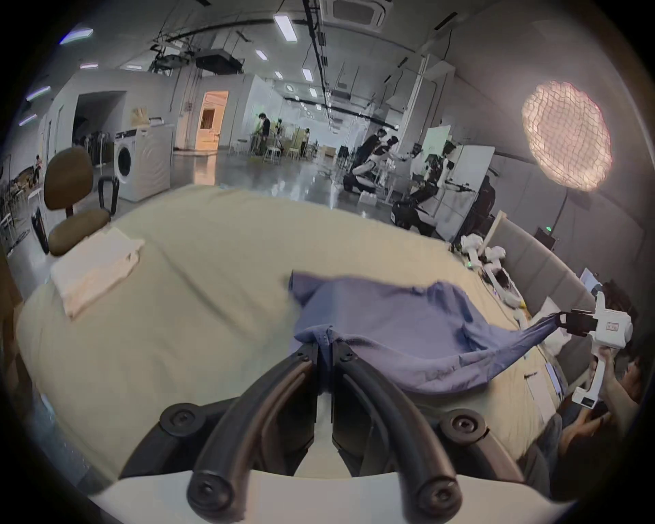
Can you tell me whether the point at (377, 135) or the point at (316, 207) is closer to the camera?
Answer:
the point at (316, 207)
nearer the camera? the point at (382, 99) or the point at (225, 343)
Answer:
the point at (225, 343)
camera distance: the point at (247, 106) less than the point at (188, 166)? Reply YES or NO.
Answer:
NO
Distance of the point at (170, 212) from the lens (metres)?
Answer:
roughly 0.54 meters
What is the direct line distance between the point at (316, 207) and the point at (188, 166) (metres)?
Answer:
roughly 4.04 meters
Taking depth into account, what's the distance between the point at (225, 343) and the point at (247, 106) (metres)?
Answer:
roughly 7.09 meters
